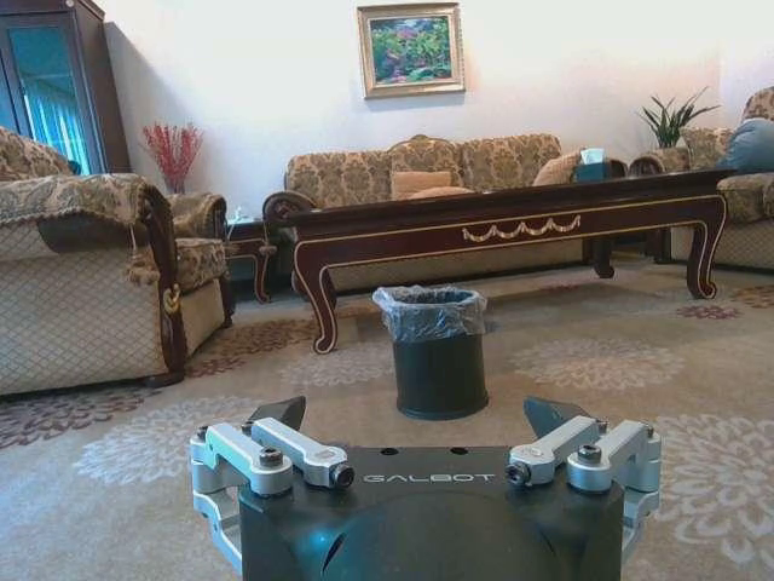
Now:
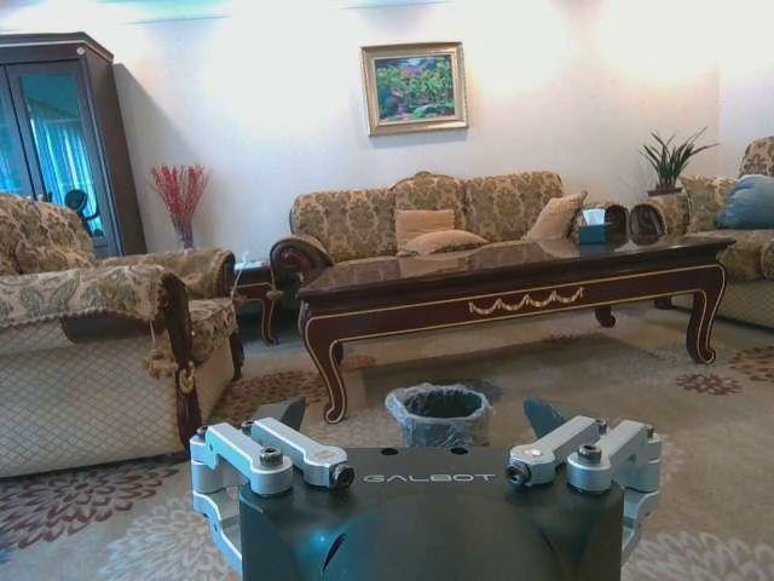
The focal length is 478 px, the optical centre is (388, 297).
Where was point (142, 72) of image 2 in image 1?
[134, 31]
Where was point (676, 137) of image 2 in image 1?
[676, 100]
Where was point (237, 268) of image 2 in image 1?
[229, 222]
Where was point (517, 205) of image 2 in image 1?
[514, 167]
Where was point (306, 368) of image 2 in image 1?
[299, 317]
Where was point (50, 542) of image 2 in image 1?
[24, 445]
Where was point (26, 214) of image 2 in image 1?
[7, 142]
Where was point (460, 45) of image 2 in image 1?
[456, 6]
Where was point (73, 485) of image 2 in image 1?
[52, 406]
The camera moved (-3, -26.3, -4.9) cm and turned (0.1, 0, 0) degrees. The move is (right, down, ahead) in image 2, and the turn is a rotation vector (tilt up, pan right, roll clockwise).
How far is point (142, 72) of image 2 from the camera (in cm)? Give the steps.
Same point in image 1: (134, 31)
Lens distortion: small
With the camera's turn undone = (134, 31) rotated by (-0.1, 0, 0) degrees = (134, 32)
Parallax in y = 32 - 72 = -40 px
Pixels from centre = 32 - 297 = -265 px
Depth = (focal length * move down - pixels from centre * move ahead) / parallax = (478 * (-26.3) - (-265) * (-4.9)) / (-40) = (-12571.4 - 1298.5) / (-40) = -13869.9 / (-40) = 346.7 cm
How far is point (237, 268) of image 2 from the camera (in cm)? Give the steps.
Same point in image 1: (229, 222)
Lens distortion: small
With the camera's turn undone = (229, 222) rotated by (-0.1, 0, 0) degrees = (229, 223)
Parallax in y = 223 - 268 = -45 px
Pixels from centre = 223 - 297 = -74 px
Depth = (focal length * move down - pixels from centre * move ahead) / parallax = (478 * (-26.3) - (-74) * (-4.9)) / (-45) = (-12571.4 - 362.6) / (-45) = -12934 / (-45) = 287.4 cm
